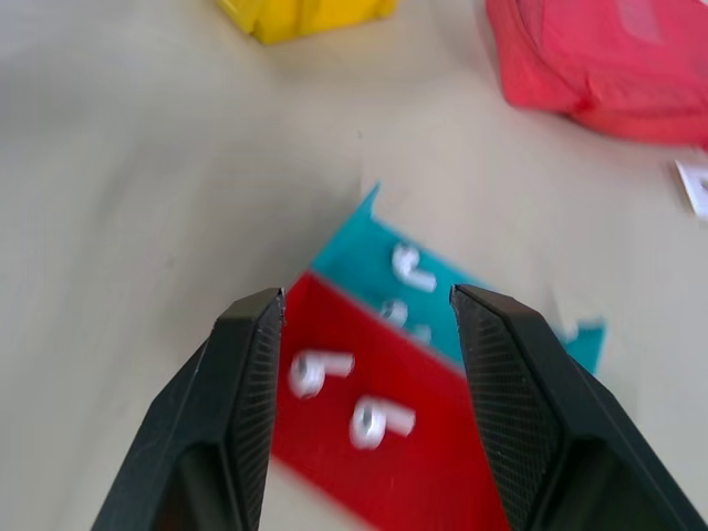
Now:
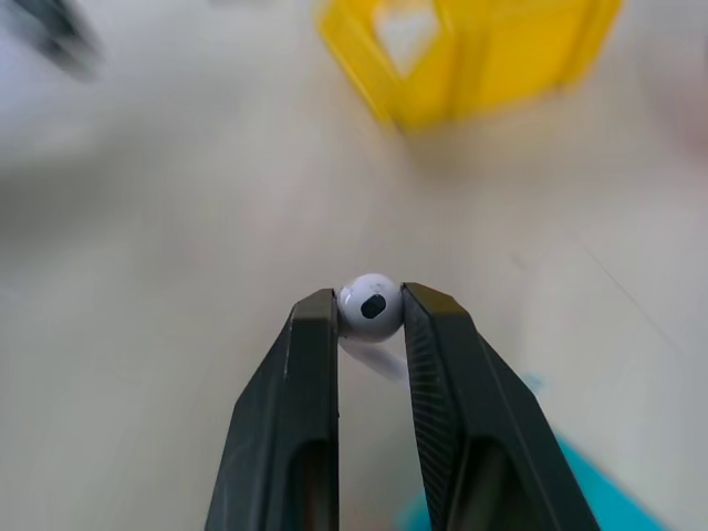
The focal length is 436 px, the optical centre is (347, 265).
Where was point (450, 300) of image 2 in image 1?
on the gripper
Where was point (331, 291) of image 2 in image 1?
on the gripper
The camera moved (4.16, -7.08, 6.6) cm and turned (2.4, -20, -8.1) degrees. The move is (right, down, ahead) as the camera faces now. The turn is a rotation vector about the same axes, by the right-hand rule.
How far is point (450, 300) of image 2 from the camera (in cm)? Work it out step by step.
Same point in image 1: it moves with the camera, so can't triangulate
Depth by eye ~ 8.4 cm
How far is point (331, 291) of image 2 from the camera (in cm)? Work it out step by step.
Same point in image 1: it moves with the camera, so can't triangulate
Depth by eye ~ 9.3 cm
